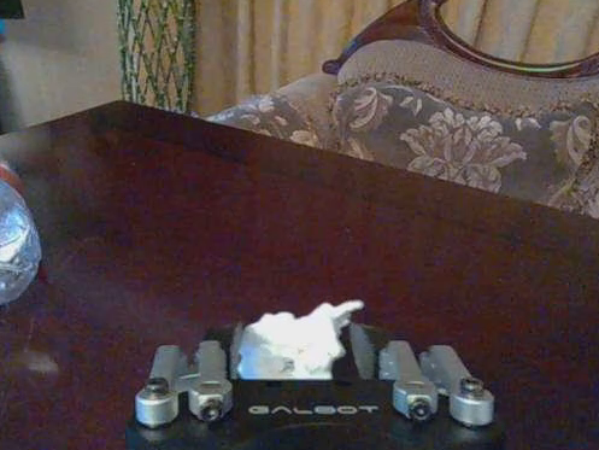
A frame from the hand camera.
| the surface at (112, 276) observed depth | 0.30 m |
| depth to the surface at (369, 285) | 0.30 m |
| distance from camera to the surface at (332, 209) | 0.38 m |
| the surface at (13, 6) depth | 1.82 m |
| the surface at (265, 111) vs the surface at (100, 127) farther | The surface at (265, 111) |
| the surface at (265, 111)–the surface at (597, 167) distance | 0.84 m |
